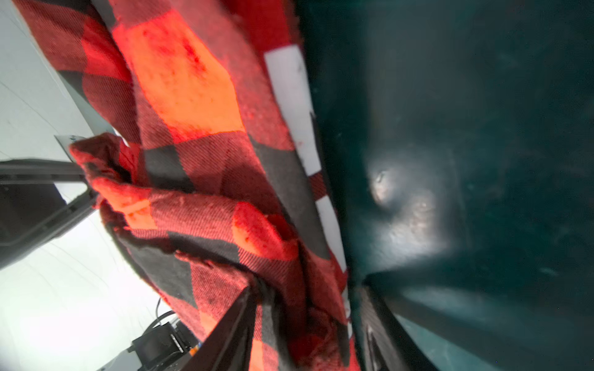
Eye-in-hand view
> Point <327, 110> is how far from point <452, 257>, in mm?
57 millimeters
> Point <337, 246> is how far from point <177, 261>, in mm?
75 millimeters
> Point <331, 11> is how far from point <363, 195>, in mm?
53 millimeters
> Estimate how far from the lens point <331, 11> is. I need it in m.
0.055 meters
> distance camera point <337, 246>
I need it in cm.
7.5 centimeters
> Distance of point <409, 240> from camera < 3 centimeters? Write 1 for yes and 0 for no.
0
